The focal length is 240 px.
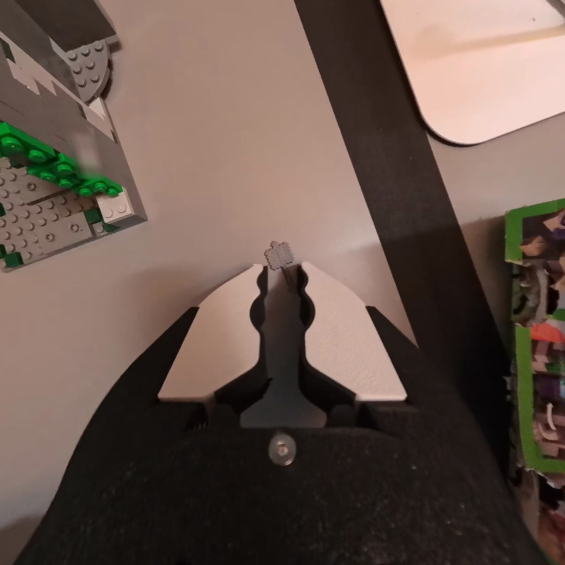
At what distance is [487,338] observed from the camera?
14.4 cm

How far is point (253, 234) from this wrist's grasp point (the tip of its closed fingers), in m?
0.028

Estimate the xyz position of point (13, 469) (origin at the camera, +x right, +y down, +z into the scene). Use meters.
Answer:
(-0.173, 0.120, 0.153)

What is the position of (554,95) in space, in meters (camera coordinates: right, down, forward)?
(0.158, -0.109, 0.138)

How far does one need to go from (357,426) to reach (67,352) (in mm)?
180

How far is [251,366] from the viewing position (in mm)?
71

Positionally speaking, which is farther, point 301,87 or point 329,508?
point 301,87

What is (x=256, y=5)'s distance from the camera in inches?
5.73

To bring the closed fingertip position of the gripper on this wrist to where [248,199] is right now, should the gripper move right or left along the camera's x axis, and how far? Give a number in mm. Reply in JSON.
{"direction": "left", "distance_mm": 21}

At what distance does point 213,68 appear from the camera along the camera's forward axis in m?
0.147

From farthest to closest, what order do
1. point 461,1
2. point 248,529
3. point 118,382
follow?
point 461,1 → point 118,382 → point 248,529

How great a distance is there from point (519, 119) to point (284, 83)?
140 millimetres

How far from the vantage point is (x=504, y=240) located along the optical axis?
144 millimetres

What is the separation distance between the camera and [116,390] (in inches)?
2.54

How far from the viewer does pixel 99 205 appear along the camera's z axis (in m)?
0.133

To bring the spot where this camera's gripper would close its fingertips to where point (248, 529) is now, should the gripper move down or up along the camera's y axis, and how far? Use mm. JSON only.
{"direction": "down", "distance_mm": 50}

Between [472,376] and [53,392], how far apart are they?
0.263 metres

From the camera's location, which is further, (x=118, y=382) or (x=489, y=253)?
(x=489, y=253)

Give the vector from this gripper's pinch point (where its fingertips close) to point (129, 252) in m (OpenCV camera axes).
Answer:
(-0.097, -0.011, 0.006)

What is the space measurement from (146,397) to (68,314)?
134 mm

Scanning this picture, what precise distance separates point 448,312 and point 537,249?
52 mm

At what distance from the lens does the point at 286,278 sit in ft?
0.482

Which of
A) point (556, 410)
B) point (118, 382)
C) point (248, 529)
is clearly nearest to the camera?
point (248, 529)

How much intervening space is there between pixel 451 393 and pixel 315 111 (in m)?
0.160

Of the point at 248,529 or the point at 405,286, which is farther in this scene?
the point at 405,286

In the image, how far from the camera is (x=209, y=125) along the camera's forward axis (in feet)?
0.484

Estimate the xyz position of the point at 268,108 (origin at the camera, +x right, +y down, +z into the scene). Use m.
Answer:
(-0.009, -0.108, 0.147)
